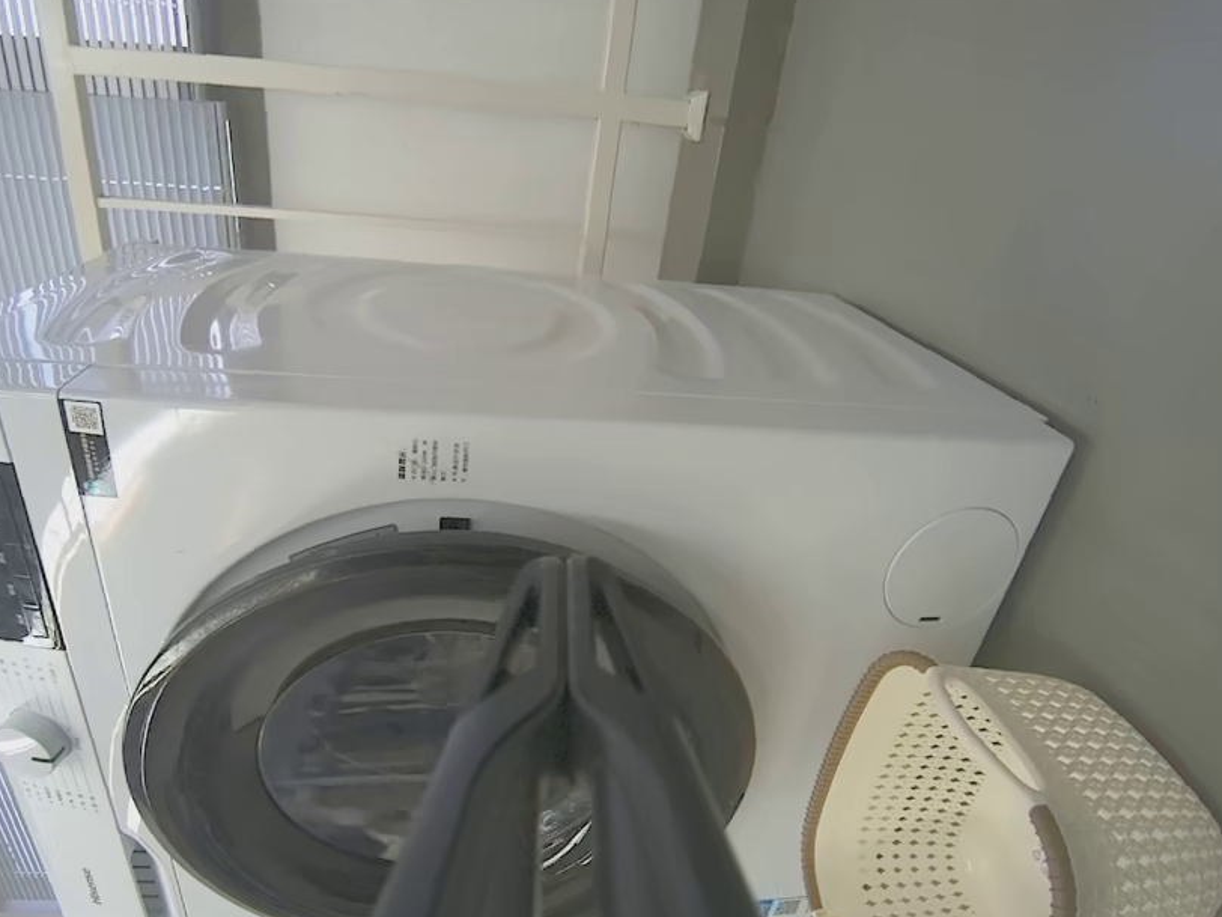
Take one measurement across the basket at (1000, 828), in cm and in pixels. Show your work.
Actual span ≈ 29.1 cm
Opposite edges: (805, 828), (1218, 828)
Span in pixels = 1218 − 805 = 413 px
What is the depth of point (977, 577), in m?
0.54
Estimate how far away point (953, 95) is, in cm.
67.0
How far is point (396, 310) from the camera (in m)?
0.56
